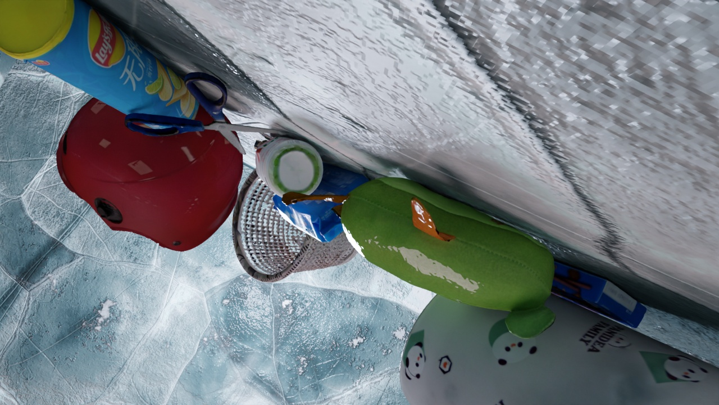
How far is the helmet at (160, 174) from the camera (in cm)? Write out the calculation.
Endpoints: (55, 153), (235, 202)
Real size ≈ 24.1 cm
Size in pixels = √((235 - 55)² + (202 - 153)²) = 187 px
Focal length ≈ 520 px
Depth = focal length · real size / size in pixels = 520 · 24.1 / 187 = 67.0 cm
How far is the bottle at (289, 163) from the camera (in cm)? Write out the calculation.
Endpoints: (255, 166), (323, 166)
Real size ≈ 8.7 cm
Size in pixels = 323 - 255 = 68 px
Depth = focal length · real size / size in pixels = 520 · 8.7 / 68 = 66.5 cm
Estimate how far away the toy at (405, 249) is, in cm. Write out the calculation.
Endpoints: (284, 193), (551, 325)
Real size ≈ 27.1 cm
Size in pixels = √((551 - 284)² + (325 - 193)²) = 298 px
Depth = focal length · real size / size in pixels = 520 · 27.1 / 298 = 47.3 cm
